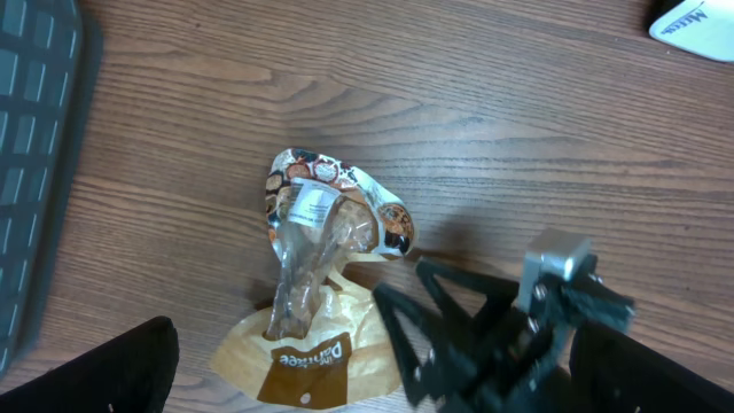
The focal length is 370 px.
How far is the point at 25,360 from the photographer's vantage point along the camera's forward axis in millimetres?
339

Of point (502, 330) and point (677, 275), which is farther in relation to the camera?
point (677, 275)

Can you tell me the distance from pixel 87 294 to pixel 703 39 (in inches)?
22.28

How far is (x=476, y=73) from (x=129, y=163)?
0.314m

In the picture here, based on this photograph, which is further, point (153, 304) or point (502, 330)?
point (153, 304)

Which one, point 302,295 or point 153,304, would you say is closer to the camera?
point 302,295

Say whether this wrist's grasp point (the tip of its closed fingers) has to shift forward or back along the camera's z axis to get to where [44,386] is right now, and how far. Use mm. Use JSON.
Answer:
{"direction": "back", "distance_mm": 36}

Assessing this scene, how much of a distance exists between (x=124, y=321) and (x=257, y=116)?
8.78 inches

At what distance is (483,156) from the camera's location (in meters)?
0.328

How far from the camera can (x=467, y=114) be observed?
1.065ft

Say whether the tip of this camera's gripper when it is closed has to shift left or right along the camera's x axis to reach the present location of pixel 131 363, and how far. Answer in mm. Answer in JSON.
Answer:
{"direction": "left", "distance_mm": 47}

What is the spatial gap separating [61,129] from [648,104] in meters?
0.488

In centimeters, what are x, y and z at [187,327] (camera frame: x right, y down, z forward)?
(-16.6, 10.9, 33.8)

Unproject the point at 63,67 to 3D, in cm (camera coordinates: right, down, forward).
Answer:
(-22.3, -10.3, 26.9)

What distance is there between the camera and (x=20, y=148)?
0.249m

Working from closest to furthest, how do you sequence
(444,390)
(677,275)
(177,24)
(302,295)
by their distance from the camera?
1. (444,390)
2. (302,295)
3. (177,24)
4. (677,275)

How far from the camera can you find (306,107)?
32.2 cm

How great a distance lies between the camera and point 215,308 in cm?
33.6

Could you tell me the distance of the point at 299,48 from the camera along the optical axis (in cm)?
31.8

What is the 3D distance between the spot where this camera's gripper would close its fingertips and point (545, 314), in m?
0.129

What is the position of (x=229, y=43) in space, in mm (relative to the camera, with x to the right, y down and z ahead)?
(-119, -141, 317)

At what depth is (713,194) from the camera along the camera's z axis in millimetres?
334

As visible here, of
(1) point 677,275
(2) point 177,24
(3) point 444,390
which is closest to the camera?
(3) point 444,390

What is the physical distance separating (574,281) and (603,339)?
117 millimetres

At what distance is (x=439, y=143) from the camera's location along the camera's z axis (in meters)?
0.326

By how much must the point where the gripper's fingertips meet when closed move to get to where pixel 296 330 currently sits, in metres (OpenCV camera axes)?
(-0.055, 0.061, 0.192)

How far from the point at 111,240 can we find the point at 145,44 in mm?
174
